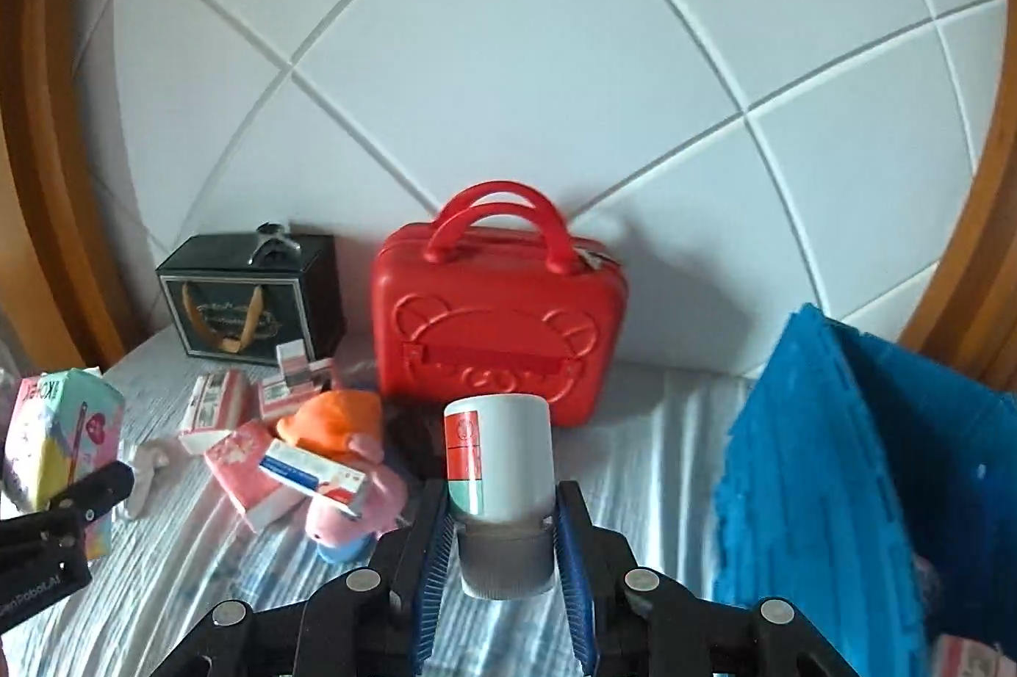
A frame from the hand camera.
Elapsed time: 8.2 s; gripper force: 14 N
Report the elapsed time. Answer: 8.2 s
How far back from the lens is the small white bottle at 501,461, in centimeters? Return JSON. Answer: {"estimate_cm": 11.2}
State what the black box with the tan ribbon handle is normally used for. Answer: It is normally used for packaging and carrying a gift or a small product.
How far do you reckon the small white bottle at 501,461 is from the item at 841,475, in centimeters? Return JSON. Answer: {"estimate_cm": 26.8}
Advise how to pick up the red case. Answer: Grasp it by the handles on top and lift it gently, keeping it upright.
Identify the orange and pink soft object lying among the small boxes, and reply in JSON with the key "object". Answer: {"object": "plush toy"}
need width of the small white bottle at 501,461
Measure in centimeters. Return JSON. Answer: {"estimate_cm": 2.7}
